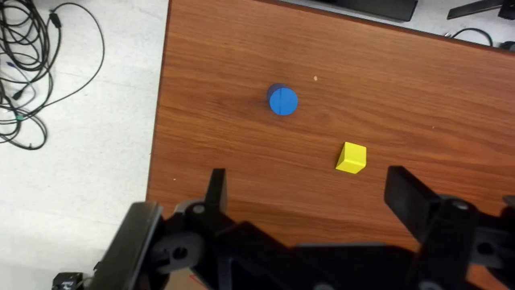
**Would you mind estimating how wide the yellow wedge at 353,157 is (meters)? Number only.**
0.04

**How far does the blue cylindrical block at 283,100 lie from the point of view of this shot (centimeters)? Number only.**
32

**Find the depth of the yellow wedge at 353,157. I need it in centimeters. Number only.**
39

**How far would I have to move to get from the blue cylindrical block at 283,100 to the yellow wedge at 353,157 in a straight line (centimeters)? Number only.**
14

